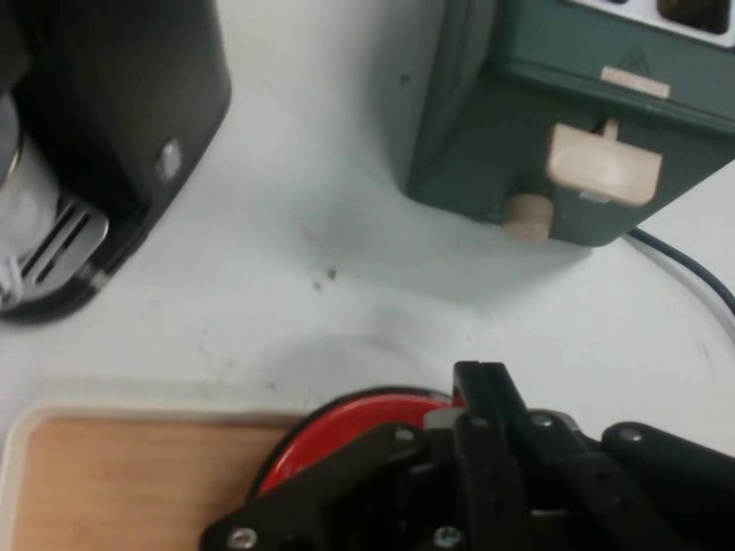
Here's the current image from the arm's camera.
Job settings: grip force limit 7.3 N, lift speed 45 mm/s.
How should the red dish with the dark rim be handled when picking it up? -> Grip the rim gently and keep it level
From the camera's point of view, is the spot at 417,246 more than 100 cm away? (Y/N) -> N.
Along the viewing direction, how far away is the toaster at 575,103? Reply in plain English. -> In camera coordinates, the toaster at 575,103 has a depth of 30 cm.
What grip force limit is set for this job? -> The grip force limit is 7.3 N.
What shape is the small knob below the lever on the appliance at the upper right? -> It is a short, round cylinder.
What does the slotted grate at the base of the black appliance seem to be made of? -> Silvery metal
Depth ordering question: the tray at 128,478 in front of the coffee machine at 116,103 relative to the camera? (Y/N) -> N.
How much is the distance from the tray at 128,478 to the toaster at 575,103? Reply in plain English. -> The vector from the tray at 128,478 to the toaster at 575,103 has a length of 30 cm.
